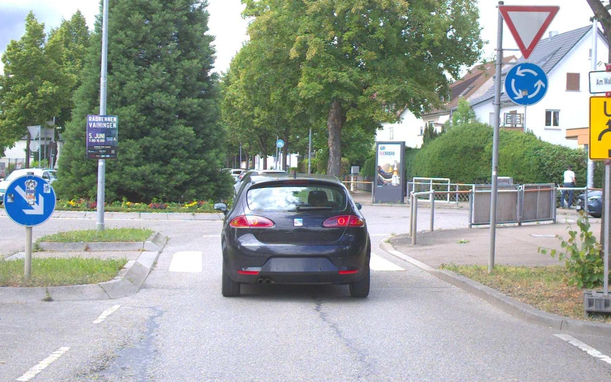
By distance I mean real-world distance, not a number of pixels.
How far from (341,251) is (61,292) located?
314 centimetres

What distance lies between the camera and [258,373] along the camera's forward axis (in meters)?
8.81

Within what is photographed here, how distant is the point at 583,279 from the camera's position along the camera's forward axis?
1406 cm

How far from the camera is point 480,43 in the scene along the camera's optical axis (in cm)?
6205

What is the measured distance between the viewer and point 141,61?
36.9 metres

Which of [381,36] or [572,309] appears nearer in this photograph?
[572,309]

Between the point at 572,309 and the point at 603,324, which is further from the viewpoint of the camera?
the point at 572,309

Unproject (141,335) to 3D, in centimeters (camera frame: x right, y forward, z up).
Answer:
(-148, 1072, -129)

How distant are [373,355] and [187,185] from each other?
28.2 m

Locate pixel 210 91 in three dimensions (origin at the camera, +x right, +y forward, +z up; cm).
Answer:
(-304, 3827, 318)

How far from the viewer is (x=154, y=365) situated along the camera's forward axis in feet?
30.4

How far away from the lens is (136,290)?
1395 cm

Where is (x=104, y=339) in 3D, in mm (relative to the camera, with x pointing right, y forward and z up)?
(-1774, 10509, -1303)

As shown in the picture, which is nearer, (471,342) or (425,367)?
(425,367)

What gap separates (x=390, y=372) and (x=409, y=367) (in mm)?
321

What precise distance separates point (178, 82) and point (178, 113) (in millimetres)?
935

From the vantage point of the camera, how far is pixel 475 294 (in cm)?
1432

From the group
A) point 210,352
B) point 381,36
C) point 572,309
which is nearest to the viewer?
point 210,352

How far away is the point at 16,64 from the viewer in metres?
64.1

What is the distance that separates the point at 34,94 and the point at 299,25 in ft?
50.3

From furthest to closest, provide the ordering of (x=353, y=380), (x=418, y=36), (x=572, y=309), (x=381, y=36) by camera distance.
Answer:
(x=418, y=36) > (x=381, y=36) > (x=572, y=309) > (x=353, y=380)

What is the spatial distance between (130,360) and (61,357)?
0.55 meters

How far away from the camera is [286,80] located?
66513 millimetres
